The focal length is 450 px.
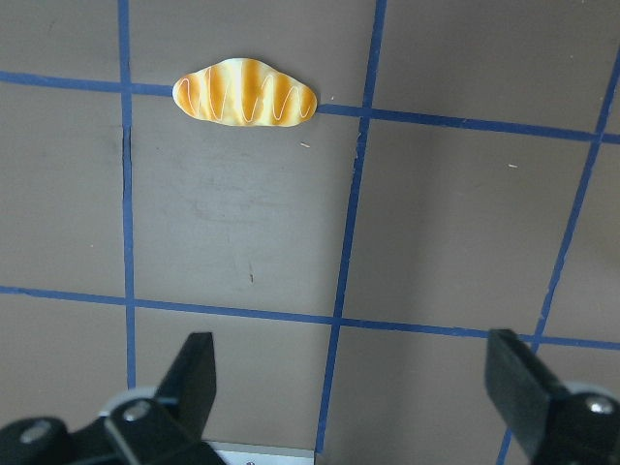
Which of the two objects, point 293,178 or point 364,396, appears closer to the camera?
point 293,178

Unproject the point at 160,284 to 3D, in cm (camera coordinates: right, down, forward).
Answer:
(-18.0, 6.1, 51.8)

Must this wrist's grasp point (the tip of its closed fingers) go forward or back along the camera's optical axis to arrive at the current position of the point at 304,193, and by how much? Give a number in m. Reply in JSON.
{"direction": "forward", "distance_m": 0.324}

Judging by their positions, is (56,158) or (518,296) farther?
(518,296)

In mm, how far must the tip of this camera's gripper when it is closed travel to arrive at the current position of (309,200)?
335

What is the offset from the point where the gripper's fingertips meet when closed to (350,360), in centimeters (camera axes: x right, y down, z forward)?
(2.8, 11.9, 39.1)

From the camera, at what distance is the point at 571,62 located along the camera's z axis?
17.37 inches

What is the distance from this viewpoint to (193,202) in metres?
0.487

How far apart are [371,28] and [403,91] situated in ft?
0.219

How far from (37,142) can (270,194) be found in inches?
9.68

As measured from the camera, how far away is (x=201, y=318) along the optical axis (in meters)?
0.532

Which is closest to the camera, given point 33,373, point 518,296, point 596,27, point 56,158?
point 596,27

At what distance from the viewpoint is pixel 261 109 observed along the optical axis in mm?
425

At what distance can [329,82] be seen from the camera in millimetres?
448

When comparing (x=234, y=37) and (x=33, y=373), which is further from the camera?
(x=33, y=373)

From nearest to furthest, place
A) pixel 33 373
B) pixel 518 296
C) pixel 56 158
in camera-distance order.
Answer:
pixel 56 158, pixel 518 296, pixel 33 373

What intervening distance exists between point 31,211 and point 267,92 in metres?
0.294

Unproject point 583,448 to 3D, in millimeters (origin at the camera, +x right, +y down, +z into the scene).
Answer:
(47, 39, 80)

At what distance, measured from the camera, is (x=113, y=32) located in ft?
1.421

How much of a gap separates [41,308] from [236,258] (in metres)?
0.241

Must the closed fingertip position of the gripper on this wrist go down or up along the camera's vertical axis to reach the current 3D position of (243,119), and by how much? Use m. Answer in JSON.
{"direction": "up", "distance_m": 0.145}

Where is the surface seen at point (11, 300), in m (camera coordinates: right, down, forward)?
(-0.357, 0.081, 0.525)

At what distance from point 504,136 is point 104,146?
0.412 meters

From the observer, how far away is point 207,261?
50.9 cm

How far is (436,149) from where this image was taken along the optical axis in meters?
0.469

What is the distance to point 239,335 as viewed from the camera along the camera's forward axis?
539 millimetres

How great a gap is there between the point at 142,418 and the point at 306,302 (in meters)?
0.433
